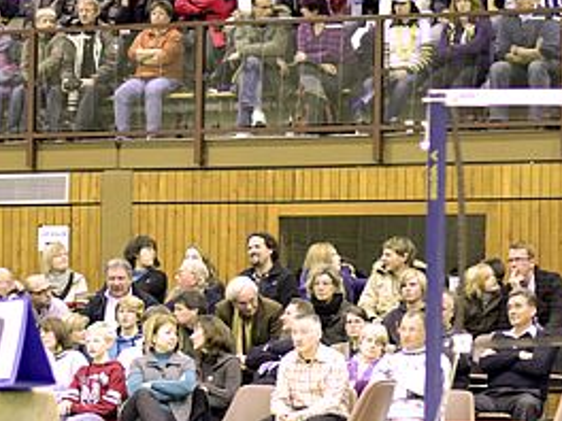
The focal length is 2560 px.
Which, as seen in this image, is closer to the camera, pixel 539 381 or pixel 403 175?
pixel 539 381

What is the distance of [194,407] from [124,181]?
6.46 meters

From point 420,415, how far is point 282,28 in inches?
238

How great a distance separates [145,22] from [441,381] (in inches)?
448

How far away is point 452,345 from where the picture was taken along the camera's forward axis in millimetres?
13188

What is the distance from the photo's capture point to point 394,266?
56.1 feet

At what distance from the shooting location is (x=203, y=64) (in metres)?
20.4

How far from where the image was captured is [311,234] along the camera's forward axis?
69.6 ft

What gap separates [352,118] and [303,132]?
0.42m

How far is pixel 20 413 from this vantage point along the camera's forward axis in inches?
294

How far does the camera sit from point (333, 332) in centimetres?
1650

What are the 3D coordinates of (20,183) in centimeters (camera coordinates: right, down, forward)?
(-221, -22, 2166)

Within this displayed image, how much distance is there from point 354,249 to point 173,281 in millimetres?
1779

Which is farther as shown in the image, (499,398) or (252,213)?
(252,213)

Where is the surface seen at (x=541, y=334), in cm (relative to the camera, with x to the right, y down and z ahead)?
(161, 77, 1602)

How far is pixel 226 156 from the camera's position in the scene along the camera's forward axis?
21016 mm

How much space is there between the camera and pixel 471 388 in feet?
51.6

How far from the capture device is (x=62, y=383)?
15742 mm

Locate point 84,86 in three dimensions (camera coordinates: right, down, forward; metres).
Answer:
(-1.60, -1.02, 20.83)

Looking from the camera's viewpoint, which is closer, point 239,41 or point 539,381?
point 539,381

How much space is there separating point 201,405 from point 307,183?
592 cm
